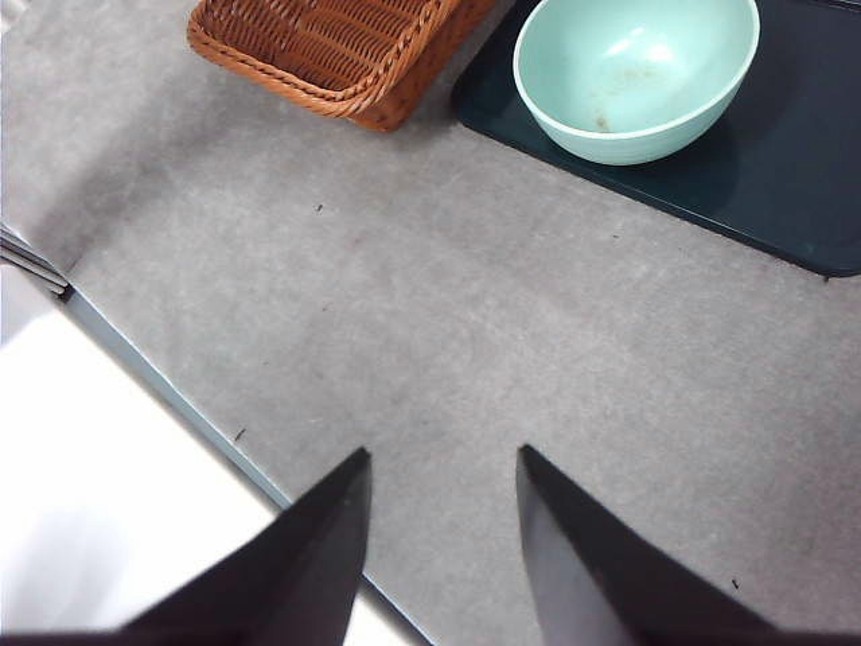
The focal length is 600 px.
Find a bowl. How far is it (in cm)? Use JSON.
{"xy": [632, 74], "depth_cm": 36.8}
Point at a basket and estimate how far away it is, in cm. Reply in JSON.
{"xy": [337, 47], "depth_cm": 45.6}
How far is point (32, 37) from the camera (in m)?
0.625
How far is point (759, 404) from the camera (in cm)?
28.6
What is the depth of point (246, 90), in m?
0.485
